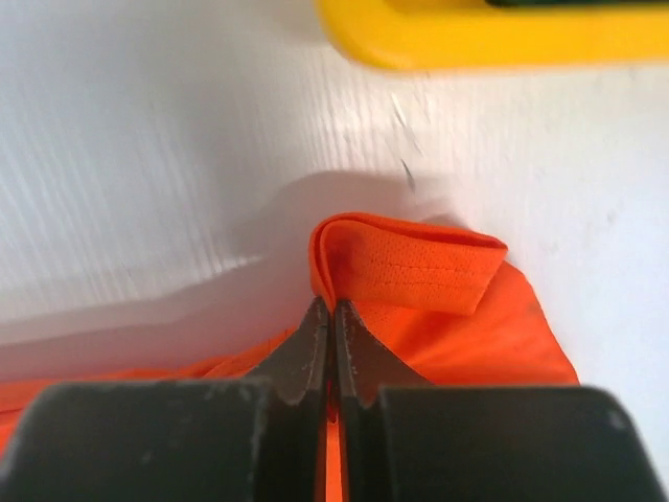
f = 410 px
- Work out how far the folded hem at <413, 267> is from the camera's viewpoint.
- Estimated at 6.4in.
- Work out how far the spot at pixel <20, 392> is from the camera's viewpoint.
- Estimated at 6.5in.
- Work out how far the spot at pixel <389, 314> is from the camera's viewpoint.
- Estimated at 6.7in.
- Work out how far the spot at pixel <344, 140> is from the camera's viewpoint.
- Estimated at 6.2in.
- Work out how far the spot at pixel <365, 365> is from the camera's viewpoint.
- Estimated at 3.3in.
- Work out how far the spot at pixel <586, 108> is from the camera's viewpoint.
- Estimated at 6.8in.
